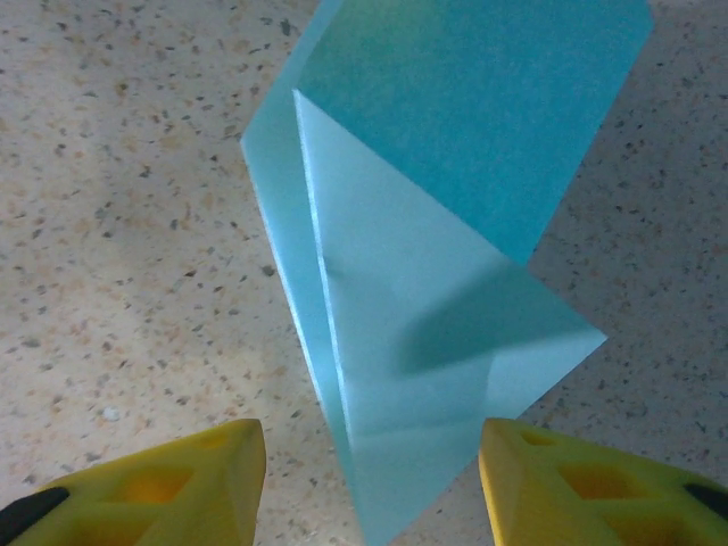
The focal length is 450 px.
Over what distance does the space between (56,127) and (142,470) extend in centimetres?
10.7

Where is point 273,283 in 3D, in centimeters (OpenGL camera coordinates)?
(-2.8, -0.2, -13.6)

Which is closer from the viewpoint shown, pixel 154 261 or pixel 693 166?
pixel 154 261

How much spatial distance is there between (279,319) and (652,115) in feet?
0.47

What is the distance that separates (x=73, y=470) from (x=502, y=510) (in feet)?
0.40

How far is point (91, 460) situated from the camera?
0.13 meters

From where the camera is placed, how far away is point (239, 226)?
134 mm

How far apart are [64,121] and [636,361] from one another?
0.646 ft

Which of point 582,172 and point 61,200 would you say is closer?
point 61,200

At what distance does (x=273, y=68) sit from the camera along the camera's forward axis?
0.14m

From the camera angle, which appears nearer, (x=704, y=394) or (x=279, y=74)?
(x=279, y=74)

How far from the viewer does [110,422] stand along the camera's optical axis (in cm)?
13.0

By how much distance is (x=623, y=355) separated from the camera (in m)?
0.15

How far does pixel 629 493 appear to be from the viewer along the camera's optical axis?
6.6cm

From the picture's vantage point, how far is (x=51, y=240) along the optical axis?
0.13m

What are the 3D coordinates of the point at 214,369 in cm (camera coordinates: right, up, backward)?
(-4.6, -2.8, -13.4)

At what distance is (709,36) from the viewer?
0.15 metres
